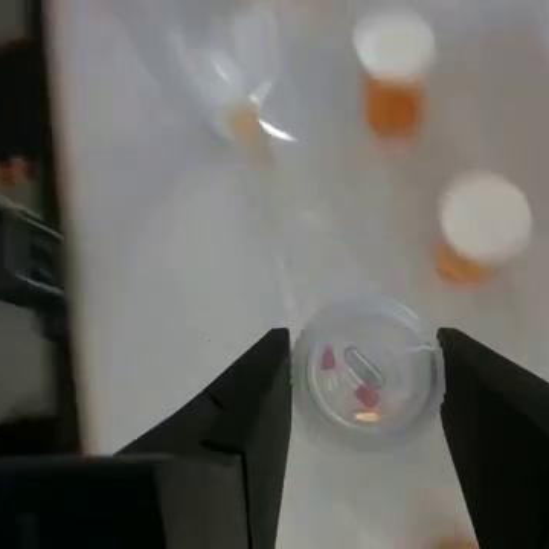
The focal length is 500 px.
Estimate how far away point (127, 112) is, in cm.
37.5
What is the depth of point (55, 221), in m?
0.347
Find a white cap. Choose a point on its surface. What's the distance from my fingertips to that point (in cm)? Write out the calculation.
Where the fingertips would meet: pixel (377, 356), depth: about 10.9 cm
White cap: pixel (487, 214), depth: about 24.9 cm
Forward = object depth - fingertip depth = 24.9 - 10.9 = 14.0 cm
Right of the fingertips: about 6.9 cm
Down from the fingertips: about -4.8 cm
Total distance = sqrt(forward^2 + right^2 + down^2) = sqrt(14.0^2 + 6.9^2 + (-4.8)^2) = 16.3 cm
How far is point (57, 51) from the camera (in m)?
0.402
